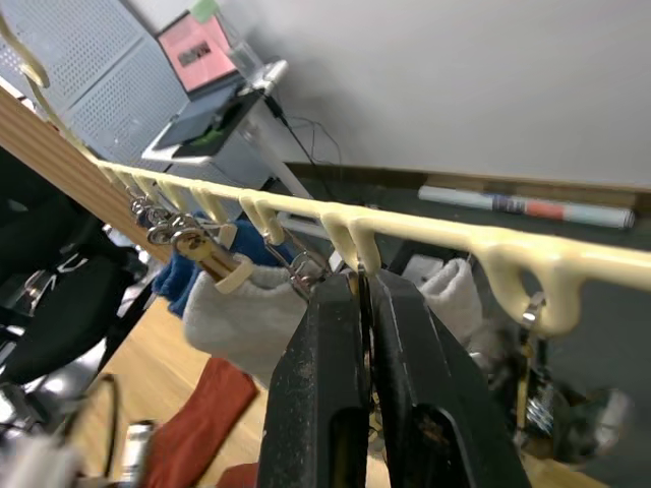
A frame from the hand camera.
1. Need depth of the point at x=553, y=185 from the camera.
roughly 104.3 centimetres
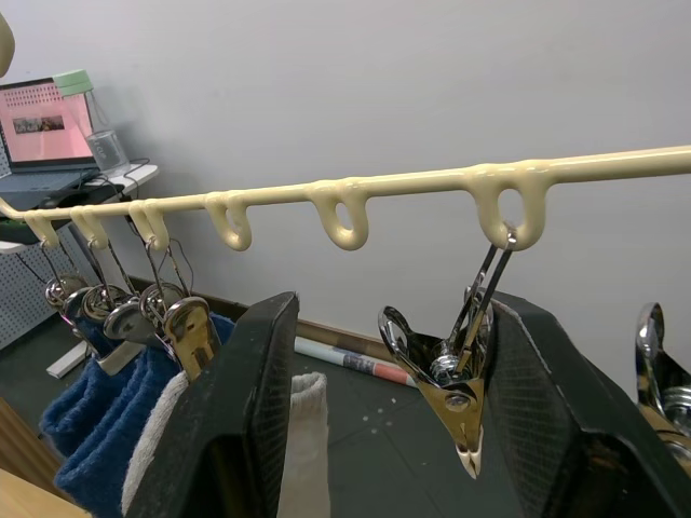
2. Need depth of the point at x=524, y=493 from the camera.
roughly 7.2 centimetres
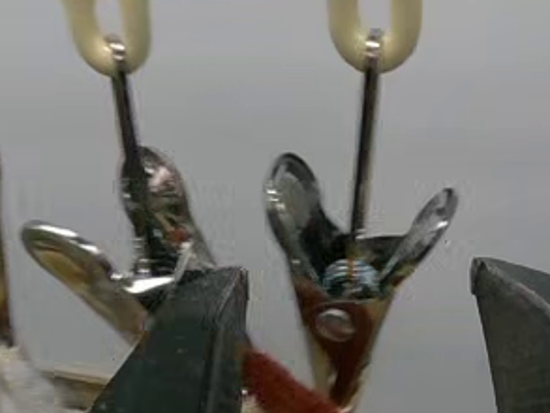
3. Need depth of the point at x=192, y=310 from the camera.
roughly 8.7 centimetres
